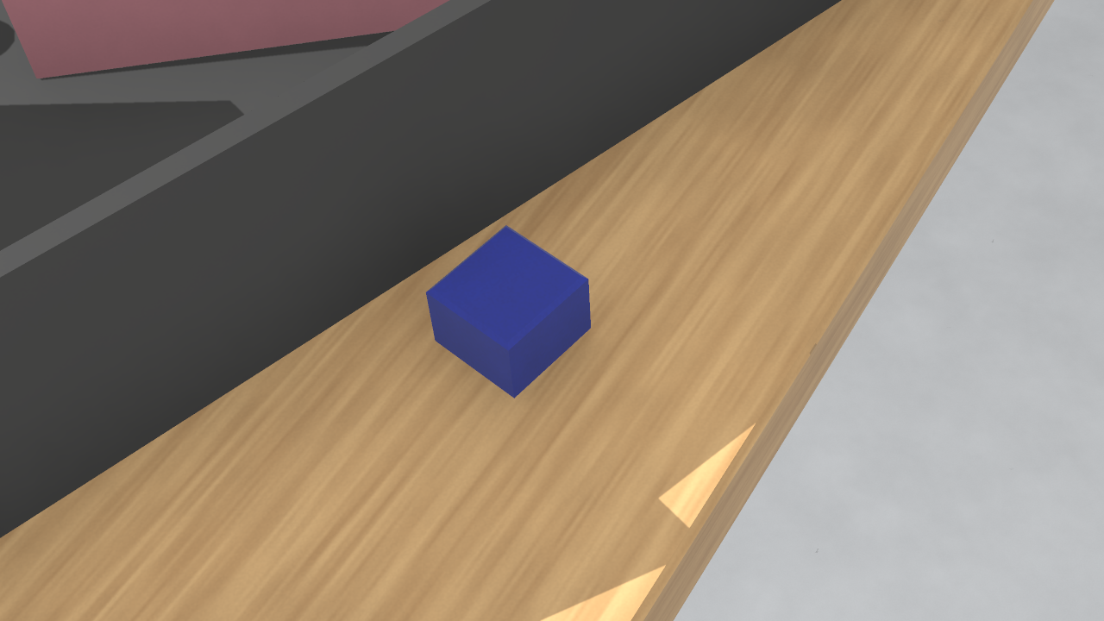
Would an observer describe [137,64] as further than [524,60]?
Yes

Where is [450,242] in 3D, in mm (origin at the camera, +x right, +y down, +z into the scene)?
(-28, -19, 391)

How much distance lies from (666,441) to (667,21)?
0.400 ft

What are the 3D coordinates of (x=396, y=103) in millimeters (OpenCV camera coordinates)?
(-38, -50, 343)

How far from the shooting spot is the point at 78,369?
326 millimetres

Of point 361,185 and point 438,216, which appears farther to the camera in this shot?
point 438,216

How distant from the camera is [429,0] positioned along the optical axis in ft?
1.444

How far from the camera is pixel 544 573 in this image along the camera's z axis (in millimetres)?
330

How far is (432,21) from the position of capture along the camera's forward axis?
1.114 feet

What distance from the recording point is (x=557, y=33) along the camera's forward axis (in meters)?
0.367

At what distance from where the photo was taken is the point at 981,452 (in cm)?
105.4

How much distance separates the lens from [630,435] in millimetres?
352

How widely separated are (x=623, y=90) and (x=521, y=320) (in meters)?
0.089

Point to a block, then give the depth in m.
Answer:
(510, 310), 0.350 m

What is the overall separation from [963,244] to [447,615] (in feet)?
3.086

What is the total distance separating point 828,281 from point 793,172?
0.041 m

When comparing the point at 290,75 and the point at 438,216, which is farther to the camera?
the point at 290,75

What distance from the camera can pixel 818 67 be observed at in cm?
43.2
